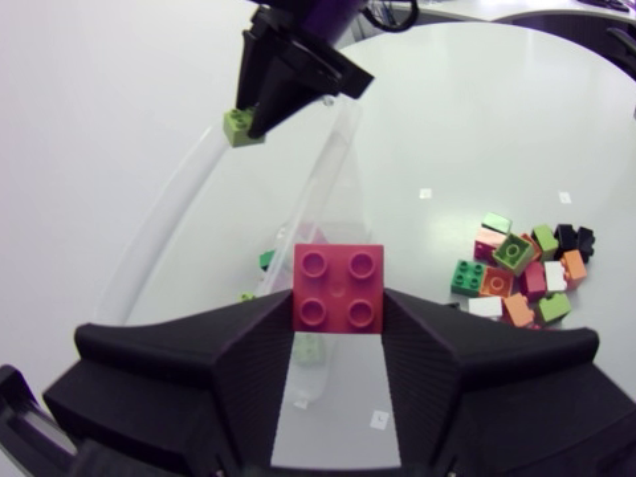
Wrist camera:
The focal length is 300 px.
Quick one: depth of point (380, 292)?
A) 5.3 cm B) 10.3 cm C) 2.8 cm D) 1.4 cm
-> B
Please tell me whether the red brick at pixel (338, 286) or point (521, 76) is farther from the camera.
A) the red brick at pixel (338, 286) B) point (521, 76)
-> B
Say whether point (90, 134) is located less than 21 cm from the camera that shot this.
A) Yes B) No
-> B
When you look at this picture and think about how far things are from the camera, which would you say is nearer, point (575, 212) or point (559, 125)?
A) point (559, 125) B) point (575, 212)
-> B
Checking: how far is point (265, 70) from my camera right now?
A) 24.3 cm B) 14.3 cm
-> A
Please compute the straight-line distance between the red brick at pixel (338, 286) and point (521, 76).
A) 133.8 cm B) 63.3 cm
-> B
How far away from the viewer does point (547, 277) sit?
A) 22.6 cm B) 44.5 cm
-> A
